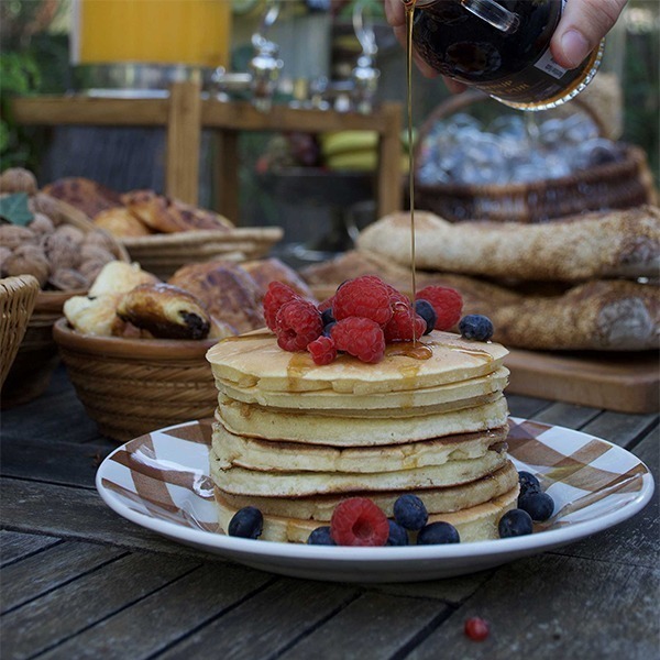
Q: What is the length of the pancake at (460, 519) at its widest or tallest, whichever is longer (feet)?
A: 0.5 ft
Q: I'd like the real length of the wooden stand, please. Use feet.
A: 1.3 ft
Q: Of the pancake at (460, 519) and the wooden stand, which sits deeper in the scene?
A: the wooden stand
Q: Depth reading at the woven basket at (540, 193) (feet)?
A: 5.8 ft
